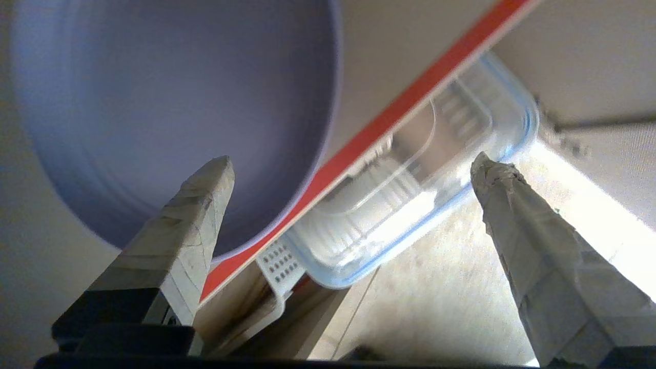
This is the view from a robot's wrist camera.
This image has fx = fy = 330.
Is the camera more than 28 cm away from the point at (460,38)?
No.
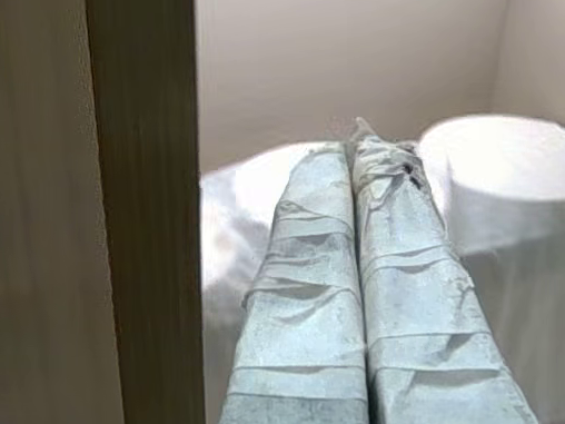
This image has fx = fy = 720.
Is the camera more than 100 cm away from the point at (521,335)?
No.
